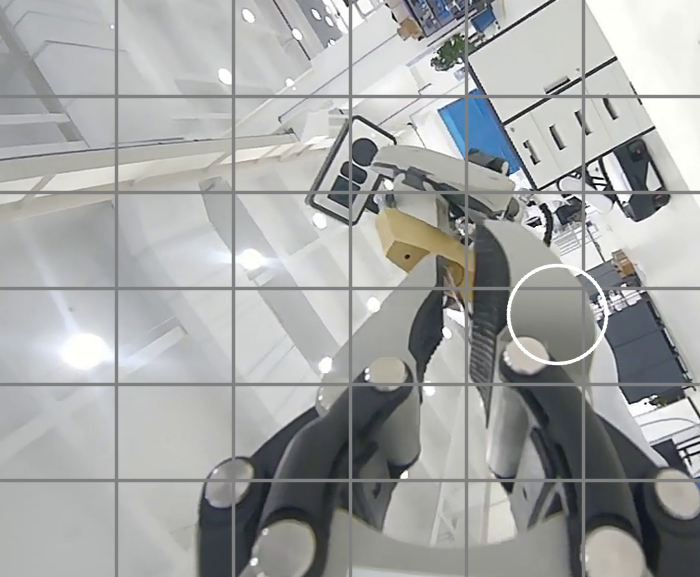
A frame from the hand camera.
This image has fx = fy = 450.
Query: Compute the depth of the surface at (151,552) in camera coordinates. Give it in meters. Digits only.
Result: 3.01
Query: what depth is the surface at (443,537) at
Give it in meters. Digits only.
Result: 4.57
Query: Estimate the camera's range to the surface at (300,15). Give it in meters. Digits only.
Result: 6.03
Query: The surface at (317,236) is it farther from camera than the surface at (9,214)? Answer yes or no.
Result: yes
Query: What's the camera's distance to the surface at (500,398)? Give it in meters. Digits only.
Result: 0.08
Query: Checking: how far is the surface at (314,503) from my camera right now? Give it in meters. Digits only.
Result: 0.07
